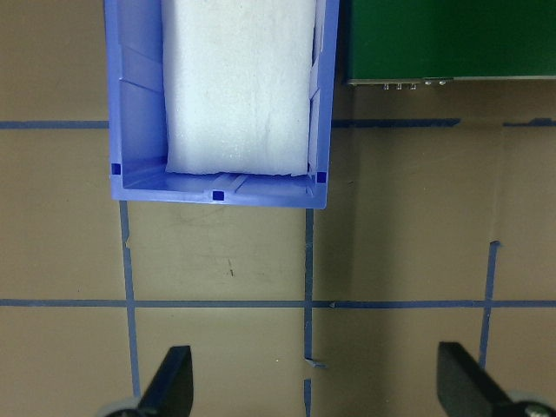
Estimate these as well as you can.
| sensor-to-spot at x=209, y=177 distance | 464 mm |
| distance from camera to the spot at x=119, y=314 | 551 mm |
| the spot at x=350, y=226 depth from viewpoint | 523 mm |
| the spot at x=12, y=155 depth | 512 mm |
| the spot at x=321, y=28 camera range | 383 mm |
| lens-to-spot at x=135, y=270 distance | 538 mm |
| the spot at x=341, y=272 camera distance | 535 mm |
